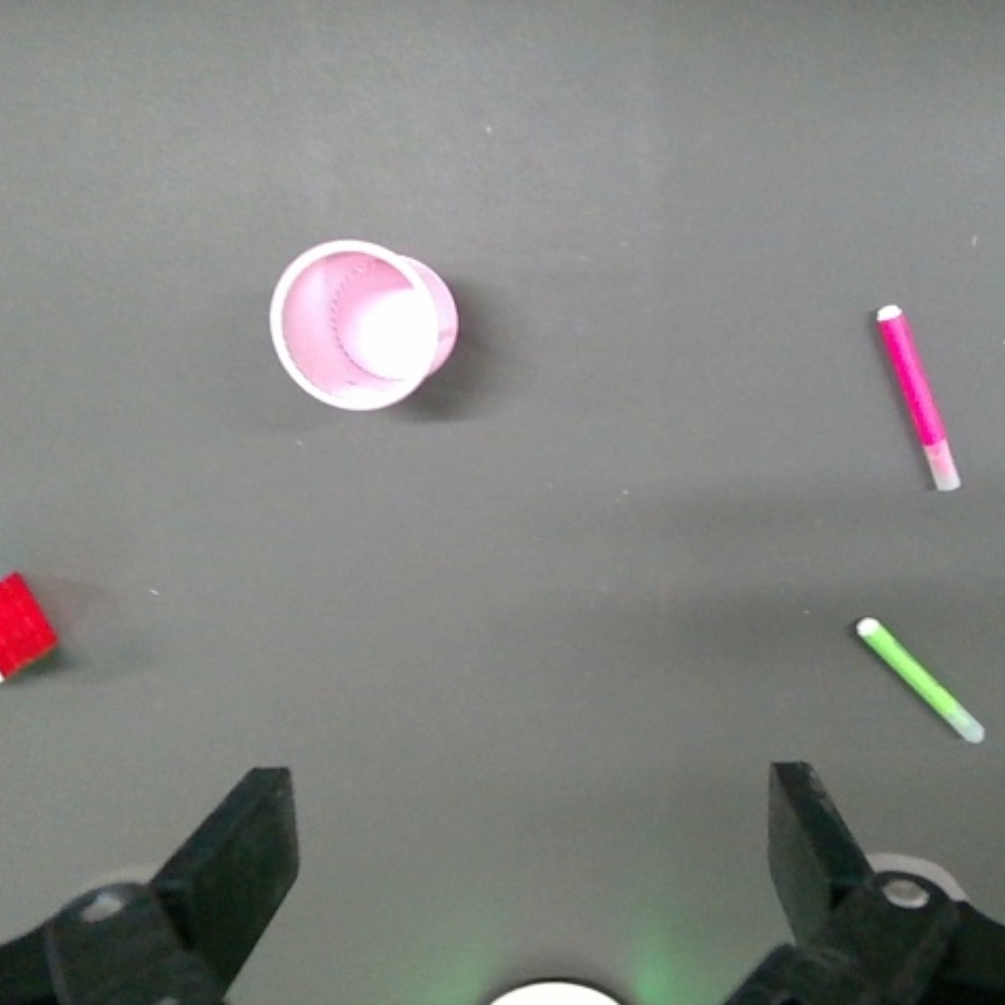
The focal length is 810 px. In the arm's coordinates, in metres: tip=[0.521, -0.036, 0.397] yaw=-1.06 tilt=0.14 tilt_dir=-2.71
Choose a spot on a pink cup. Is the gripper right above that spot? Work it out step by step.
Pink cup: at (367, 323)
Where the gripper would land: (577, 466)
Offset right in the image ≈ -0.135 m
Offset up in the image ≈ 0.099 m
Image right, in the arm's axes = (cos(yaw), sin(yaw)) = (cos(-1.06), sin(-1.06)) = (0.489, -0.872)
Image up, in the arm's axes = (-sin(yaw), cos(yaw)) = (0.872, 0.489)
Move = offset right · image right + offset up · image up = -0.135 · (0.489, -0.872) + 0.099 · (0.872, 0.489) = (0.020, 0.166) m
Goal = tip + move = (0.521, -0.036) + (0.020, 0.166) = (0.541, 0.130) m
Length of the move = √(0.020² + 0.166²) = 0.167 m
Lined up (within 0.02 m)? 0.167 ≥ 0.02, so no
